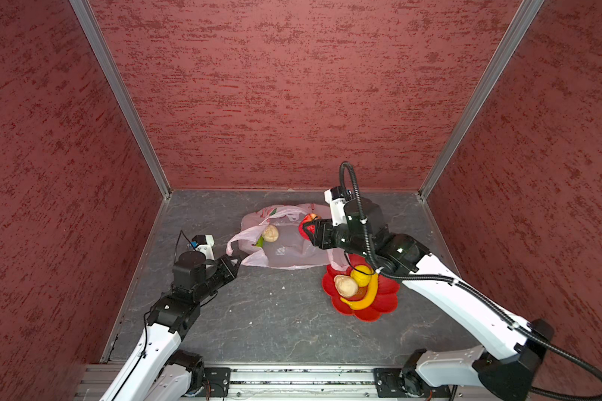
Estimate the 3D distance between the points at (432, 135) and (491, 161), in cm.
24.0
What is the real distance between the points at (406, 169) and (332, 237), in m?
0.746
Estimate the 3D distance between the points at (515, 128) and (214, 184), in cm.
111.0
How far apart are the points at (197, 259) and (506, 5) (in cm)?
105.2
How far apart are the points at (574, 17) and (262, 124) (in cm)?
85.4
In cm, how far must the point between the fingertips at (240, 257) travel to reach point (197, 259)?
20.2
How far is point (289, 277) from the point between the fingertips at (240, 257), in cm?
25.6
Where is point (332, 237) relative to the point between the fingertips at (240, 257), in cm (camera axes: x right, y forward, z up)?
23.9, -15.3, 7.0
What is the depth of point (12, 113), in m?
0.556
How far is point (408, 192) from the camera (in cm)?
124.4
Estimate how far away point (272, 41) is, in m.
0.793
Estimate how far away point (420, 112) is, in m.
0.980
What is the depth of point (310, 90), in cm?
90.1
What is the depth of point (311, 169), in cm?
117.6
